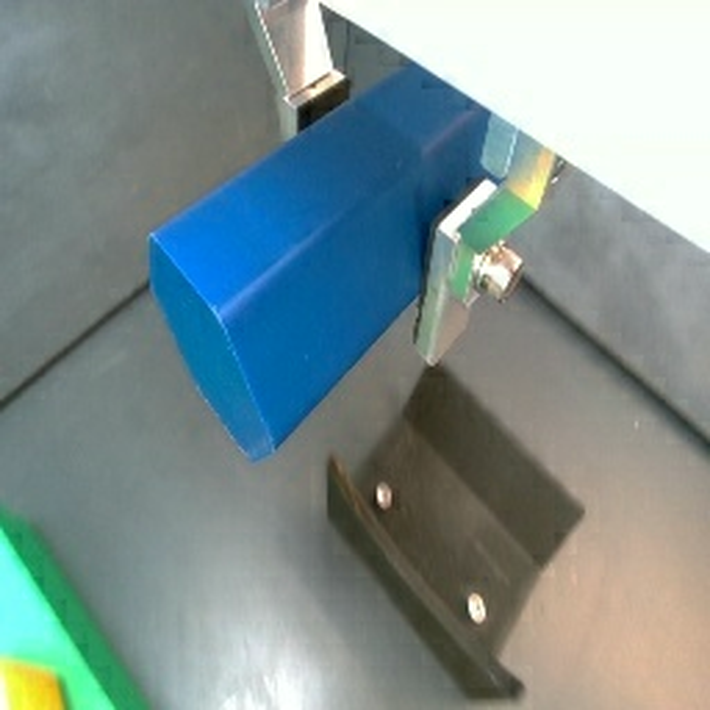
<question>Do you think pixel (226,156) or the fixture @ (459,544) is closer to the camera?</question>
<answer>fixture @ (459,544)</answer>
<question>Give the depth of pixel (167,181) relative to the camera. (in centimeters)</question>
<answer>35.5</answer>
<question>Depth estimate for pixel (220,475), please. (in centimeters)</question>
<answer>30.1</answer>
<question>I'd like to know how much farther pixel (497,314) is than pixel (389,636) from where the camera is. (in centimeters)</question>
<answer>9.9</answer>
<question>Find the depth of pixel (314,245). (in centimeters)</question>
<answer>10.1</answer>
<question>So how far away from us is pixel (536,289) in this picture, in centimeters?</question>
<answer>36.7</answer>
